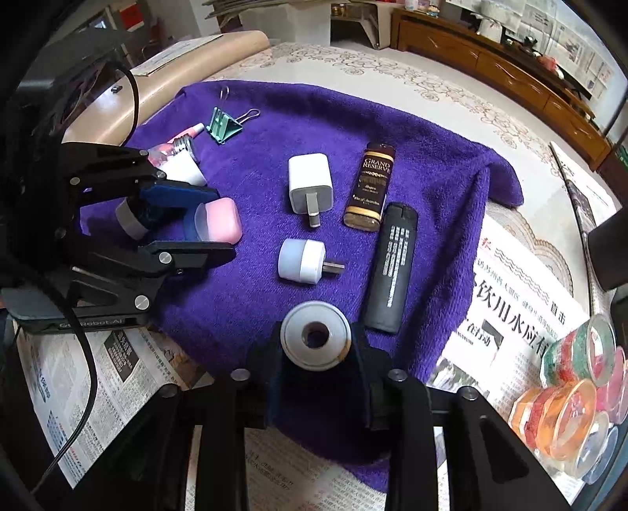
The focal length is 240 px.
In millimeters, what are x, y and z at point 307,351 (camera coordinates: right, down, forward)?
(-5, 34, 96)

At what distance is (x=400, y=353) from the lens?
111mm

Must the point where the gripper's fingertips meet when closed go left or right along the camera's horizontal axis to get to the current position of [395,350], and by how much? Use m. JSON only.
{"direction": "right", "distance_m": 0.039}

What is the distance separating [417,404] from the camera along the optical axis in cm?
6.2

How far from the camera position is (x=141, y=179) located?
11.5 centimetres

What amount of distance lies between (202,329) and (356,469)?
0.398 ft

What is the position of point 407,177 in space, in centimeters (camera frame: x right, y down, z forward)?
(6.4, -6.6, 15.9)

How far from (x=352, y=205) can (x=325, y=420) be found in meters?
0.125

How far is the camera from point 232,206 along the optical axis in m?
0.143

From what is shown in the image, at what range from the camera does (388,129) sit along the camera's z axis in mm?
160

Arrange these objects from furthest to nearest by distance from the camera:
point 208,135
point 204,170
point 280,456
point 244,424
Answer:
1. point 208,135
2. point 204,170
3. point 280,456
4. point 244,424

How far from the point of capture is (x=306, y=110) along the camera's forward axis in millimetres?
186

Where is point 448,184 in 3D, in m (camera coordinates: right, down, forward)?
(0.089, -0.058, 0.142)

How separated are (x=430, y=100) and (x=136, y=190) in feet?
1.020

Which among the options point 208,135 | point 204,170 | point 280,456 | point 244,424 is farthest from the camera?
point 208,135

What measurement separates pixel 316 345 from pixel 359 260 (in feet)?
0.189

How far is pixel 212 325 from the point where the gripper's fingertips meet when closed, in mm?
65

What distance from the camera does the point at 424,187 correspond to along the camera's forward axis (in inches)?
6.09

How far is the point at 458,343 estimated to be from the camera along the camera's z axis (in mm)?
122

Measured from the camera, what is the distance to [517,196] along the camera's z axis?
0.142m

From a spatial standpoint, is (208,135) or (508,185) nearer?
(508,185)

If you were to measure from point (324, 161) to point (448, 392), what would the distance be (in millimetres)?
137

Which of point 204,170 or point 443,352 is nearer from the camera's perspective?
point 443,352

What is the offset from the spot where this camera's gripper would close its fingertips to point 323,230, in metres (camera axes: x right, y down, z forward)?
(0.002, -0.060, 0.021)

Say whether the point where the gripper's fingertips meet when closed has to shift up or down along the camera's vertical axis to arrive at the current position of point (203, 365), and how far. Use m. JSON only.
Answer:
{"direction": "down", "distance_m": 0.019}

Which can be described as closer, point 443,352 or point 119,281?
point 119,281

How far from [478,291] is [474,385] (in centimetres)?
6.0
